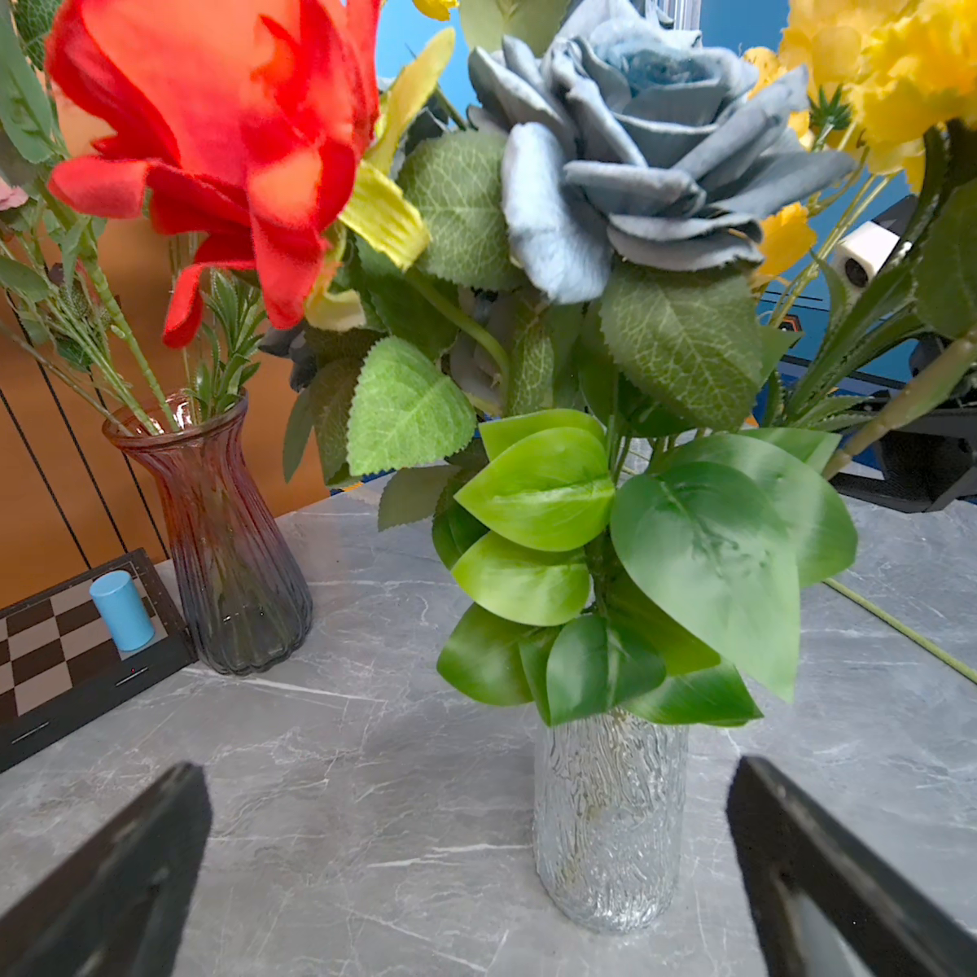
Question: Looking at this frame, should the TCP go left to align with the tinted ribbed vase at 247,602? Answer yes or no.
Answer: yes

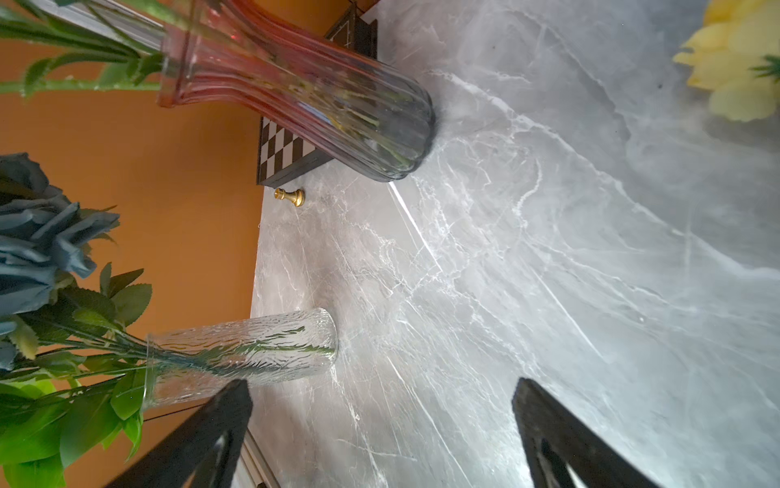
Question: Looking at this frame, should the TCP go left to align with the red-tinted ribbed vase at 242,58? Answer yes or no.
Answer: yes

